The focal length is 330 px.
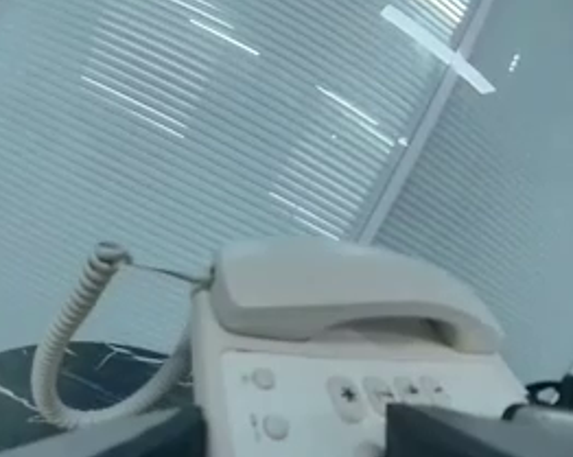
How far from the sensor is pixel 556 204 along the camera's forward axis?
2.901 ft

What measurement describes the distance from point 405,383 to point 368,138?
0.72 m

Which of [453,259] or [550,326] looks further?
[550,326]

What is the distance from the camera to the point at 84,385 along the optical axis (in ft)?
1.68

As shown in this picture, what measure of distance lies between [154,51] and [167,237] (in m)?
0.42

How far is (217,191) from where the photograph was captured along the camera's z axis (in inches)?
29.05

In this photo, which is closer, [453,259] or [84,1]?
[84,1]

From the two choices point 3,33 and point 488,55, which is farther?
point 488,55

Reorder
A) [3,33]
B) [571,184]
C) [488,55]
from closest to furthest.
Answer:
[3,33]
[488,55]
[571,184]

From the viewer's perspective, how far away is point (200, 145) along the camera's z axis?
71.2 centimetres

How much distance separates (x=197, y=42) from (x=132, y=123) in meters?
0.23

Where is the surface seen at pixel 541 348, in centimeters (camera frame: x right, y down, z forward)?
(93.6, 42.6, 99.1)

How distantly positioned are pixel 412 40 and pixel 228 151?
20.86 inches

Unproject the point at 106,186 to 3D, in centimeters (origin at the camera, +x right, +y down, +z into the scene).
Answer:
(-40.7, -9.8, 69.0)

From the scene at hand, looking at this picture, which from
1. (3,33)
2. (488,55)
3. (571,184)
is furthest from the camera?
(571,184)

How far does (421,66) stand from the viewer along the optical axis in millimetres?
755

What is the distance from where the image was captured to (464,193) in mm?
827

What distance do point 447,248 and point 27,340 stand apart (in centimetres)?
115.0

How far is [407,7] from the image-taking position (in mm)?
722

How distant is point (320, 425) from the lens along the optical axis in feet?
0.32

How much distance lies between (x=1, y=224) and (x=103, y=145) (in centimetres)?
33.3

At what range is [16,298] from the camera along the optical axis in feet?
2.23

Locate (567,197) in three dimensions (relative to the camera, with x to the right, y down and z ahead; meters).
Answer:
(0.907, -0.112, 0.888)
